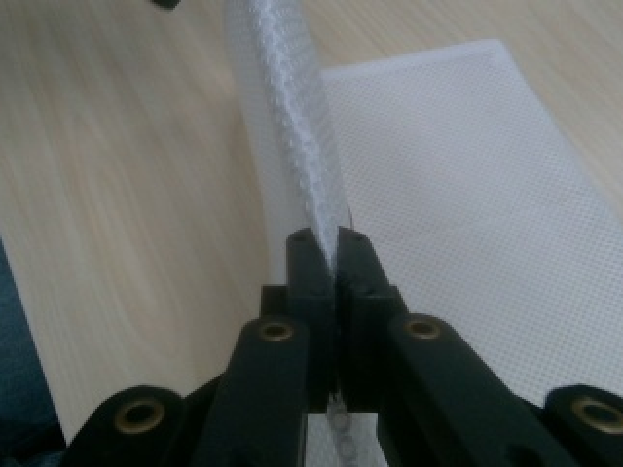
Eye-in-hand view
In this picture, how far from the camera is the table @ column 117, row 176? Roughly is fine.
The depth is 26 cm.
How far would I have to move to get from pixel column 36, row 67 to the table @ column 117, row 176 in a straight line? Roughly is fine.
About 11 cm apart.
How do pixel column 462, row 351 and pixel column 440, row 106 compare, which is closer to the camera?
Looks like pixel column 462, row 351.
